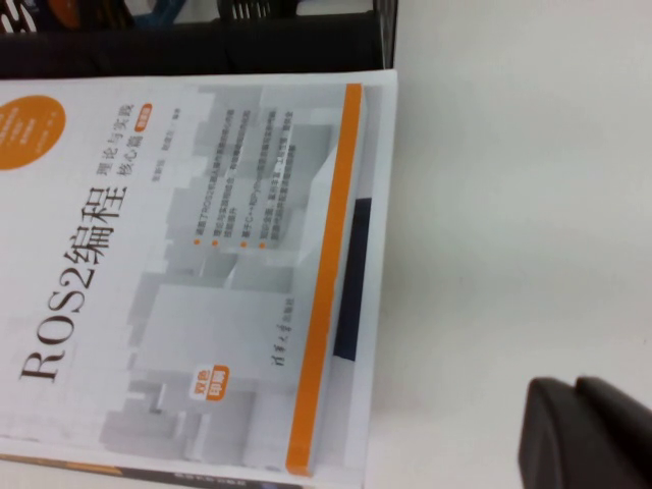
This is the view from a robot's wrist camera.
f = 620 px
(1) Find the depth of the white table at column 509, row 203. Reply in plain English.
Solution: From the viewpoint of this photo, the white table at column 509, row 203 is 14.0 inches away.
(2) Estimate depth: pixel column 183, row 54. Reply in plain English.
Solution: The depth of pixel column 183, row 54 is 13.3 inches.
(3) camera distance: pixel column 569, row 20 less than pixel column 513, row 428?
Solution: no
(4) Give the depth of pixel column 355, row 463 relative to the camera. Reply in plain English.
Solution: From the lens, pixel column 355, row 463 is about 9.1 inches away.
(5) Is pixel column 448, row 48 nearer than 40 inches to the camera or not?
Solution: yes
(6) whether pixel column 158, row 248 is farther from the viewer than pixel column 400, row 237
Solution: no
